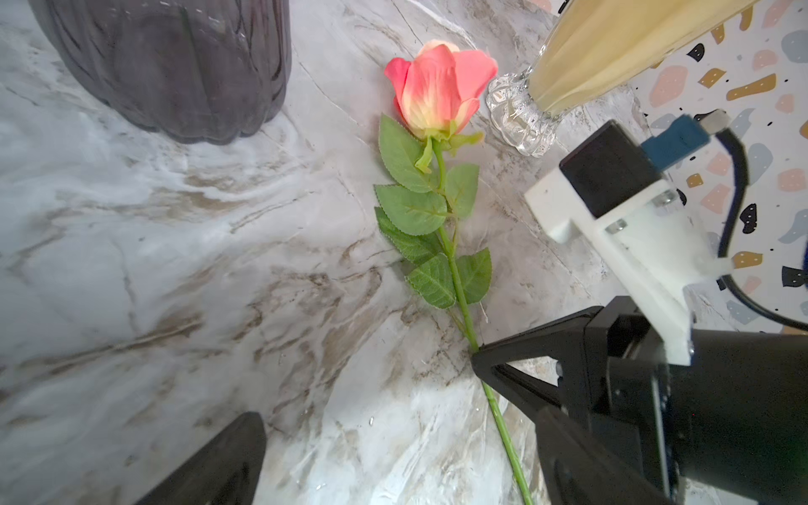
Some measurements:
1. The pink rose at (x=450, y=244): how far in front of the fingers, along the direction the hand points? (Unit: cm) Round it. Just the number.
13
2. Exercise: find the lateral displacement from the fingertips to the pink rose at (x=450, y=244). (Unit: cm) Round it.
right 4
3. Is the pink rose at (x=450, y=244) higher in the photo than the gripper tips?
yes
